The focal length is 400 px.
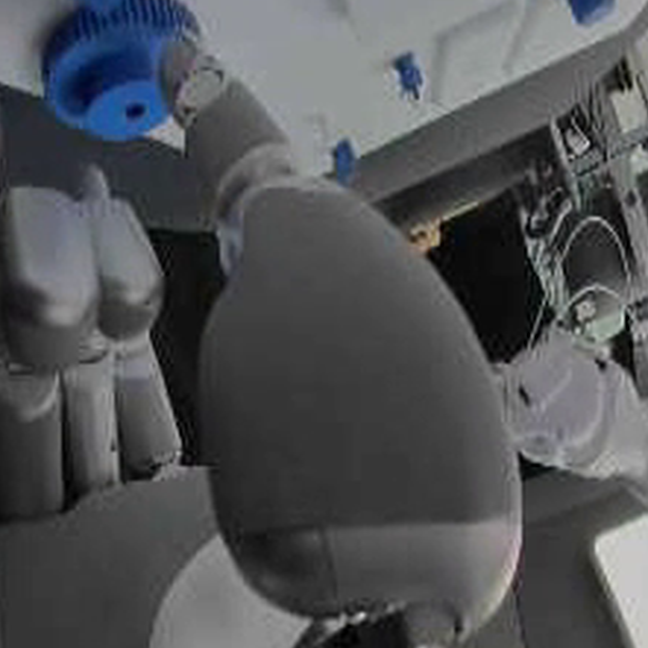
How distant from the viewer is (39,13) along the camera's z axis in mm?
79

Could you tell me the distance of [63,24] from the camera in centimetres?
8.7

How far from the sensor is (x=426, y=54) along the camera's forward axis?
0.22 metres

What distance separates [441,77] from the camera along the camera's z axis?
24.9 centimetres

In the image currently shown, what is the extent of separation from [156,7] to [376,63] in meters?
0.14

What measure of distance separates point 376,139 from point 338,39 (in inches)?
7.65

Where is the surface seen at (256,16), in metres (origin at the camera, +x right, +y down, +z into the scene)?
(-0.020, -0.093, 0.131)

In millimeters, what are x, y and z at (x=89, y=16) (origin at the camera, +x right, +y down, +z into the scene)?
(-65, -73, 86)

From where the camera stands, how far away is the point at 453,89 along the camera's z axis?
0.28m

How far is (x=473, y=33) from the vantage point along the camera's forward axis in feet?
0.66

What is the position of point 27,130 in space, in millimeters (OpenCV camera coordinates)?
(-129, -68, 132)

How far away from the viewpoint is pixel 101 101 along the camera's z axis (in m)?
0.10

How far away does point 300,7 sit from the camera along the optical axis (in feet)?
0.45

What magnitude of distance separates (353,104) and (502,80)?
16.8 cm

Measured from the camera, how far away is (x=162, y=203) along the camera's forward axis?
0.31 metres
